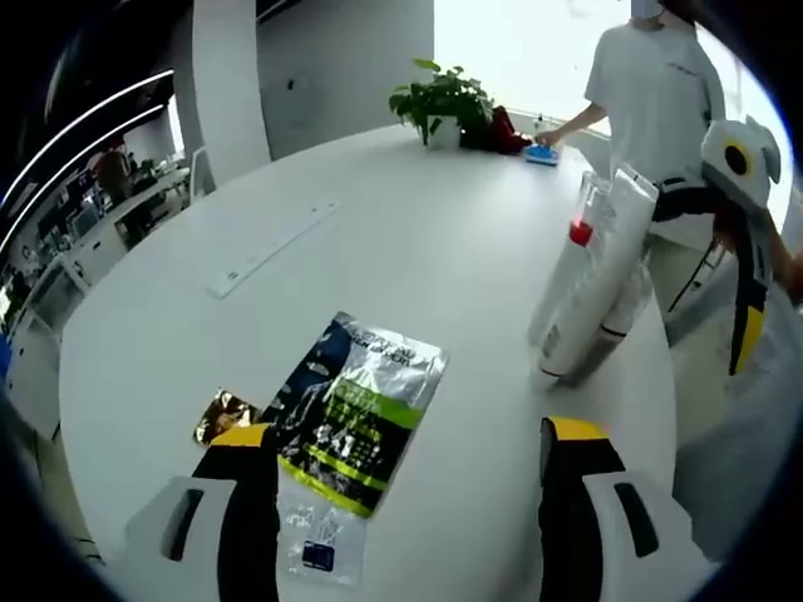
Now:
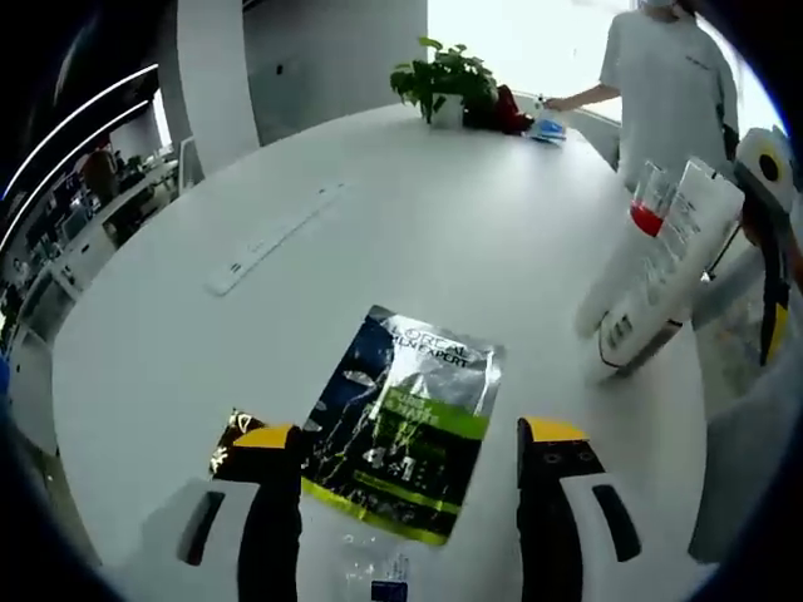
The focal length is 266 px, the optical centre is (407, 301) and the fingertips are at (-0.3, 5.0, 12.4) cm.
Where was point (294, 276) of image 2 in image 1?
[280, 285]
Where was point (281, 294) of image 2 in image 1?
[268, 299]
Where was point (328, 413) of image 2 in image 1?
[292, 395]
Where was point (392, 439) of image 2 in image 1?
[338, 420]
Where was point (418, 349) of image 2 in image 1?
[370, 348]
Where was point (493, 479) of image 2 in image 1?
[420, 465]
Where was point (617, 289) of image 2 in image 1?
[556, 298]
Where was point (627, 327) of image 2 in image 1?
[557, 336]
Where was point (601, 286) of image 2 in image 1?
[546, 297]
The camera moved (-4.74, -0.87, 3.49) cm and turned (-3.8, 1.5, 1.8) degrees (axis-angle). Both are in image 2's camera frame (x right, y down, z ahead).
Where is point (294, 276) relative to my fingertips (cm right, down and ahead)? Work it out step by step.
In image 1: (280, 285)
Lens distortion: too large to triangulate
Estimated depth ≈ 27.0 cm
Right of the camera ≈ -12.3 cm
Down from the camera ≈ -2.7 cm
Offset = (right, down, depth) − fingertips = (-12.3, -2.7, 27.0) − (-0.3, 5.0, 12.4) = (-12.0, -7.7, 14.6) cm
Is that point where the fingertips would close? no
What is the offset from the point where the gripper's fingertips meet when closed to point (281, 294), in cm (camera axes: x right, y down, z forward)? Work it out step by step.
In image 1: (268, 299)
Lens distortion: too large to triangulate
Estimated depth ≈ 25.2 cm
Right of the camera ≈ -12.9 cm
Down from the camera ≈ -0.7 cm
Offset = (right, down, depth) − fingertips = (-12.9, -0.7, 25.2) − (-0.3, 5.0, 12.4) = (-12.6, -5.7, 12.8) cm
Is that point where the fingertips would close? no
